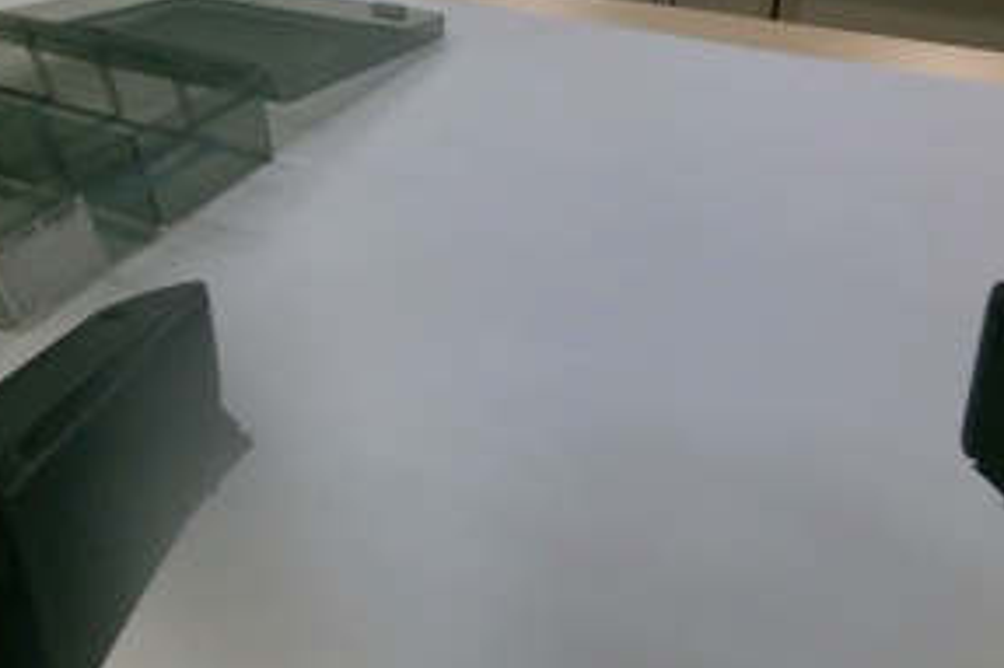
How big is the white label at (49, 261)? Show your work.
Actual size ≈ 3.2 cm
Endpoints: (1, 288), (96, 237)
Size in the image = √((96 - 1)² + (288 - 237)²) = 108 px
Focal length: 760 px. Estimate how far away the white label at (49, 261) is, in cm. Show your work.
Distance from the camera = focal length × actual size / size in the image = 760 × 3.2 / 108 = 22.5 cm
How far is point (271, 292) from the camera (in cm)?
25.2
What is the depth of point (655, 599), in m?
0.165
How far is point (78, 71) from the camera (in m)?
0.355
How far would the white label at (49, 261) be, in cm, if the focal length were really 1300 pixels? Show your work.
Distance from the camera = focal length × actual size / size in the image = 1300 × 3.2 / 108 = 38.5 cm
